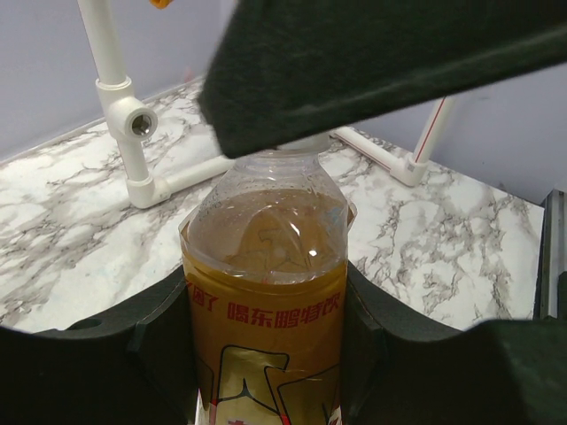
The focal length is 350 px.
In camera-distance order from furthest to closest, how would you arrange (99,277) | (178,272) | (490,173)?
(490,173), (99,277), (178,272)

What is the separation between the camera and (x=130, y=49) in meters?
0.616

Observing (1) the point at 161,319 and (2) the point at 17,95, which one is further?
(2) the point at 17,95

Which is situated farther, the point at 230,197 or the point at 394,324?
the point at 230,197

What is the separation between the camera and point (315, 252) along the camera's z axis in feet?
0.309

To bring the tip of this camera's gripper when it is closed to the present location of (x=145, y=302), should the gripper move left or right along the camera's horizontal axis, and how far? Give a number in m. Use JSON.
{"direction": "left", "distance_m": 0.030}

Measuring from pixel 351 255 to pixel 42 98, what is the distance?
0.521 metres

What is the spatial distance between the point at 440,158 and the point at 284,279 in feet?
2.241

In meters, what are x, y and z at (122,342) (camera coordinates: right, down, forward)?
(-0.031, 0.024, 0.065)

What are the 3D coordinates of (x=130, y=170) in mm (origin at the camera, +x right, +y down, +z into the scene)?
(-187, -56, 416)

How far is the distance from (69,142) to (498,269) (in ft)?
2.202

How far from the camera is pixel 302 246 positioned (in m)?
0.094

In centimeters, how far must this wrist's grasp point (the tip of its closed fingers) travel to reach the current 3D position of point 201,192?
38.0

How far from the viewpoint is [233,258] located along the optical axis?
92 millimetres

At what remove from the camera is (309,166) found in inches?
4.00

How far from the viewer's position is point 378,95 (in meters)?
0.047

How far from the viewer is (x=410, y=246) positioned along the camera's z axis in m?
0.483

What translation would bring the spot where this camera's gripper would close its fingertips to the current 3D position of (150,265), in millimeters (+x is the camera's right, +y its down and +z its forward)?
(-153, 38, 258)

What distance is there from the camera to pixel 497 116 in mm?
590

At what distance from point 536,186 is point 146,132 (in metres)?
0.656

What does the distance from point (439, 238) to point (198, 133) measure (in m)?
0.432

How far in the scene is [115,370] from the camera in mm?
62

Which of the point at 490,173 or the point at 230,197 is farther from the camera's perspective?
the point at 490,173

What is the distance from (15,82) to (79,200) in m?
0.202

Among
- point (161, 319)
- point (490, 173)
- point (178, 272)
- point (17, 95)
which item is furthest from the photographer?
point (490, 173)

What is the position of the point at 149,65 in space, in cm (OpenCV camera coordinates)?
(-26.6, -29.4, 66.7)

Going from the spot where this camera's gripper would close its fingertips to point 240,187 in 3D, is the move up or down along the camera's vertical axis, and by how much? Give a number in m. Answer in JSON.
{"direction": "up", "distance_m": 0.027}
